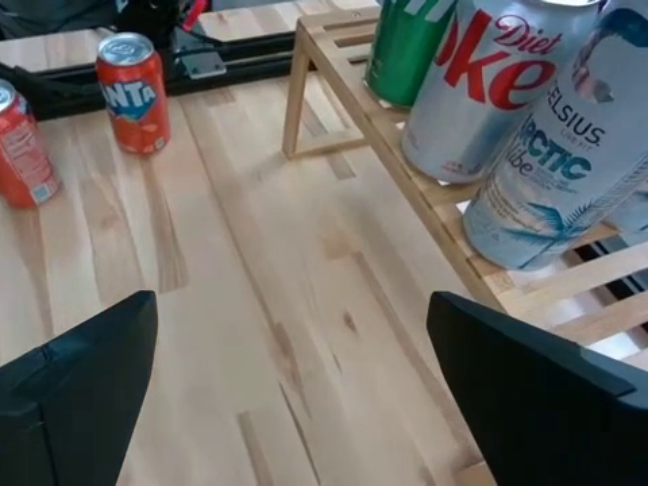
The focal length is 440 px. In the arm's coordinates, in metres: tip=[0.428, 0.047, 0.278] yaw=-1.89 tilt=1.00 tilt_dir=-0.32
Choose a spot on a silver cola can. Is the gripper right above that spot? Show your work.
Silver cola can: pixel (510, 41)
Spot straight below the gripper: (275, 480)
Gap right in the image ≈ 0.106 m
Gap up in the image ≈ 0.147 m
Image right, in the arm's axes = (cos(yaw), sin(yaw)) = (cos(-1.89), sin(-1.89)) = (-0.314, -0.949)
Image up, in the arm's axes = (-sin(yaw), cos(yaw)) = (0.949, -0.314)
Move = gap right × image right + gap up × image up = 0.106 × (-0.314, -0.949) + 0.147 × (0.949, -0.314) = (0.106, -0.147) m
Goal = tip + move = (0.428, 0.047) + (0.106, -0.147) = (0.534, -0.100) m
Length of the move = √(0.106² + (-0.147)²) = 0.181 m
Lined up (within 0.02 m)? 0.181 ≥ 0.02, so no
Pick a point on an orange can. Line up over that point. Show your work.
Orange can: pixel (128, 69)
Spot straight below the gripper: (275, 480)
Gap right in the image ≈ -0.140 m
Gap up in the image ≈ 0.331 m
Image right, in the arm's axes = (cos(yaw), sin(yaw)) = (cos(-1.89), sin(-1.89)) = (-0.314, -0.949)
Image up, in the arm's axes = (-sin(yaw), cos(yaw)) = (0.949, -0.314)
Move = gap right × image right + gap up × image up = -0.140 × (-0.314, -0.949) + 0.331 × (0.949, -0.314) = (0.358, 0.029) m
Goal = tip + move = (0.428, 0.047) + (0.358, 0.029) = (0.786, 0.076) m
Length of the move = √(0.358² + 0.029²) = 0.359 m
Lined up to begin with (within 0.02 m)? 0.359 ≥ 0.02, so no
